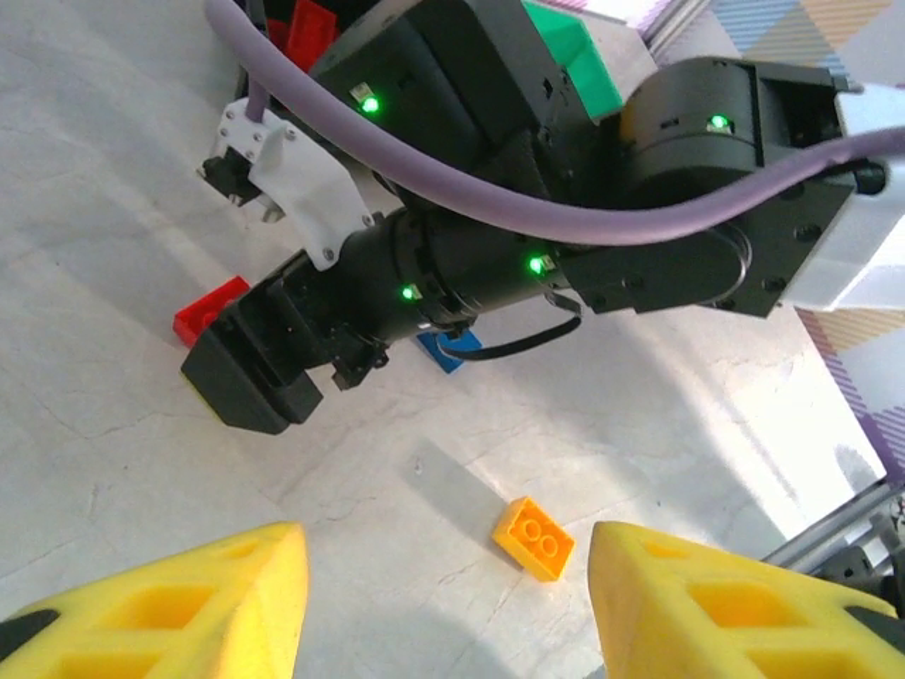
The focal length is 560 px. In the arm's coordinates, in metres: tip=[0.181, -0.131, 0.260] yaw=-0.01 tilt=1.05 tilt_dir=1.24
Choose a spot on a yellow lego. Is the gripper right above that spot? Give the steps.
Yellow lego: pixel (533, 536)
Going straight down, the gripper lands at: (220, 620)
Error right in the picture ~ 0.186 m
Error up in the picture ~ 0.052 m
Picture right, in the arm's axes = (cos(yaw), sin(yaw)) = (cos(-0.01), sin(-0.01)) = (1.000, -0.010)
Picture up, in the arm's axes = (-sin(yaw), cos(yaw)) = (0.010, 1.000)
Move = error right * picture right + error up * picture up = 0.186 * (1.000, -0.010) + 0.052 * (0.010, 1.000) = (0.187, 0.050) m
Target = tip + move = (0.181, -0.131) + (0.187, 0.050) = (0.368, -0.081) m
Length of the move = sqrt(0.187**2 + 0.050**2) = 0.194 m
Lined up (within 0.02 m)? 0.194 >= 0.02, so no
